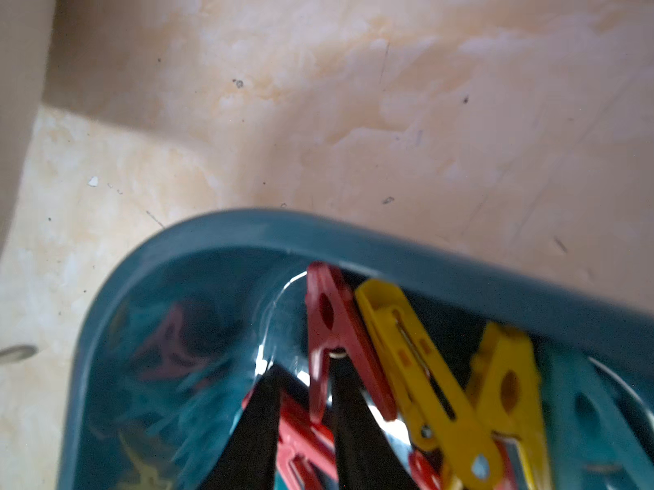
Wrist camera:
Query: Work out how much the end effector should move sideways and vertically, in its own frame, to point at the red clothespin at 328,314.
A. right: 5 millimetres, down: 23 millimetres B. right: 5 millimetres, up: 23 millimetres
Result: B.
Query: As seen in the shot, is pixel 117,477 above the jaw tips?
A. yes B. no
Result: B.
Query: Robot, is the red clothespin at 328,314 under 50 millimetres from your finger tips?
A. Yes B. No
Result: A.
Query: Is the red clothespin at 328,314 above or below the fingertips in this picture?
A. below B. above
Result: B.
